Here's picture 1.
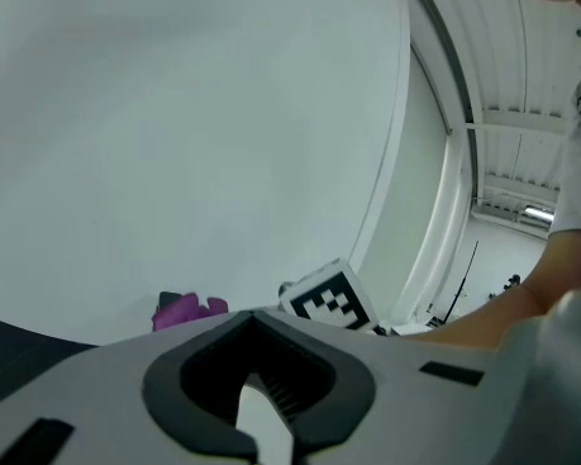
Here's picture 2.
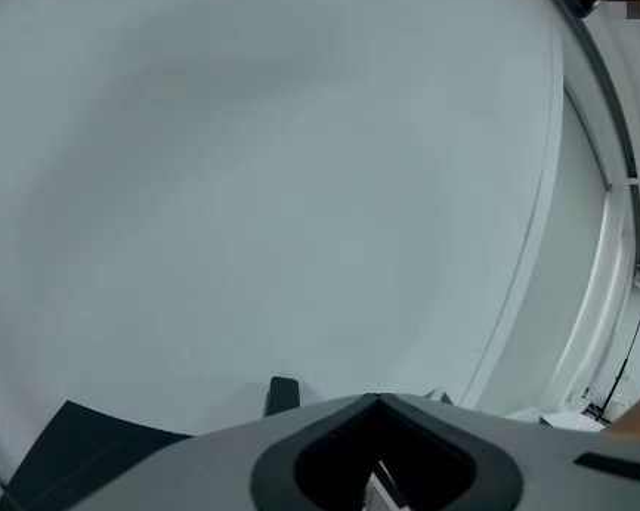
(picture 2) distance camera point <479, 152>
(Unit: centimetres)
38.3
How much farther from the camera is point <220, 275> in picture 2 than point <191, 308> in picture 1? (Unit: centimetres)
11.7
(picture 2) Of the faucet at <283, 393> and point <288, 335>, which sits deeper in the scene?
point <288, 335>
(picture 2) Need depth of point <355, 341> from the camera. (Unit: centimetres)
36.9
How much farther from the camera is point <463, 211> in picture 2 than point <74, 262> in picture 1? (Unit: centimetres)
20.1
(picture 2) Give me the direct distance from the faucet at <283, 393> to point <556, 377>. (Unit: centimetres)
236.8
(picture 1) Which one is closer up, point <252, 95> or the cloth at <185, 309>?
cloth at <185, 309>
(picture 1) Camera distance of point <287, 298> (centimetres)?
15.5
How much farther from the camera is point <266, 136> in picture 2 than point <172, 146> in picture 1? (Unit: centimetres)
6.1
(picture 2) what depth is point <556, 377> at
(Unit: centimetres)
105.8
